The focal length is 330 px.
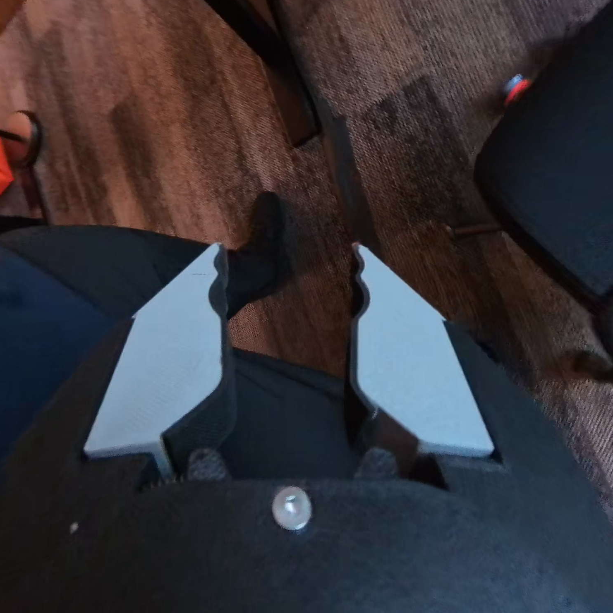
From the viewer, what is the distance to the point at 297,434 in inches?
10.15

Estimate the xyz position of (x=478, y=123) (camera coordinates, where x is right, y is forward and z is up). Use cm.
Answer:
(38.4, 73.0, 41.3)

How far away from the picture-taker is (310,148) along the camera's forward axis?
884 millimetres

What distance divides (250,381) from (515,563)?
0.226 m

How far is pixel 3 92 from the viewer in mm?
1369

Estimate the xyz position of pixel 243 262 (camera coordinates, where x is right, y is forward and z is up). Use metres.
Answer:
(-0.145, 0.751, 0.104)

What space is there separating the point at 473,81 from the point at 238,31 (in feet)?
1.822

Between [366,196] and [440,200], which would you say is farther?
[366,196]

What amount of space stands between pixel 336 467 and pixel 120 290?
0.216 meters

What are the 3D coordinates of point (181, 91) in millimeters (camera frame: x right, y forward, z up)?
(-409, 1014, 709)

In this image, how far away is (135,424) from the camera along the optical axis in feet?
0.216

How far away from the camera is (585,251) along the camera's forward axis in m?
0.326

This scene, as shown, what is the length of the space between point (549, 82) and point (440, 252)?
1.589 feet

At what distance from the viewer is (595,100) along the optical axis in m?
0.309

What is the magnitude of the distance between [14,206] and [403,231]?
1.724 meters

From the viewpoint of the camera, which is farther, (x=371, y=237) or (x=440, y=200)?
(x=371, y=237)

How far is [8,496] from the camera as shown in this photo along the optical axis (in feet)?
0.180

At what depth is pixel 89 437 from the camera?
0.063 m

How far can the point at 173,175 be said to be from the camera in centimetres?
107.6

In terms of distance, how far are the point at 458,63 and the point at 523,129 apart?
54.4cm

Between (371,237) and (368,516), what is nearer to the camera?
(368,516)
